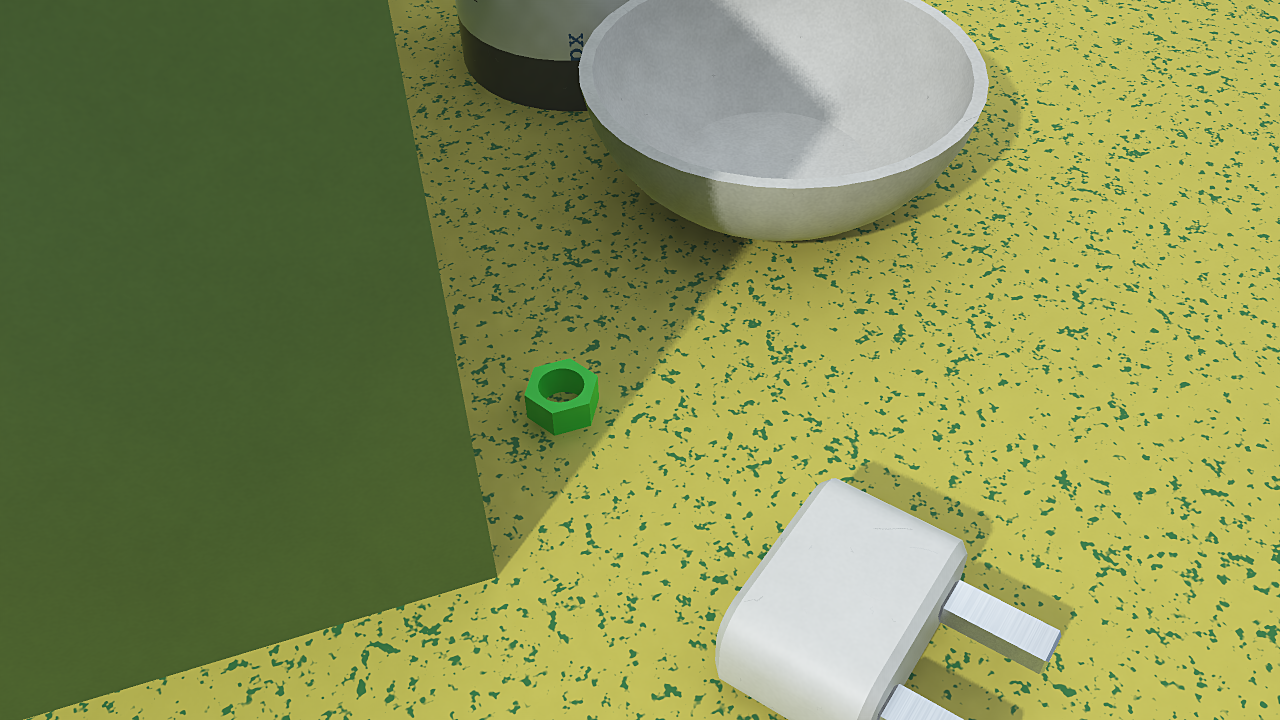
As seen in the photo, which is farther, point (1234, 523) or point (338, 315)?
point (1234, 523)

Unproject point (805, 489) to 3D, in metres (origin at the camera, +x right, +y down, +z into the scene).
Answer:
(0.031, 0.024, 0.213)

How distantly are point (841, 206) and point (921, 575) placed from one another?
83 millimetres

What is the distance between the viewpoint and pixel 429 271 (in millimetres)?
150

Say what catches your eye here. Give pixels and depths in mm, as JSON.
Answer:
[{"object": "bowl", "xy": [782, 108], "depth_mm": 292}, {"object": "nut", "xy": [559, 382], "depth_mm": 229}]

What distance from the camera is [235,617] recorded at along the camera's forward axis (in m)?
0.184

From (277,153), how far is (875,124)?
0.600 feet

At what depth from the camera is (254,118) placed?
127mm

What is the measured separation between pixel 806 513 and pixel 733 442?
1.51 inches

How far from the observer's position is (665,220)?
0.269 meters

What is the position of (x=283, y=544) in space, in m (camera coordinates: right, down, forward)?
(-0.054, 0.028, 0.176)

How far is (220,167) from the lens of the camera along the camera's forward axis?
0.130 metres

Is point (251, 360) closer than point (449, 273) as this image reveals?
Yes

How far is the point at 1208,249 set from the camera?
0.258 meters

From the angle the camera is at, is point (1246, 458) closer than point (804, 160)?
Yes

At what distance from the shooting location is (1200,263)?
25.5cm

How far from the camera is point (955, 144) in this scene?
0.770 ft

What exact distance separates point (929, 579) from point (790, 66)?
0.159m
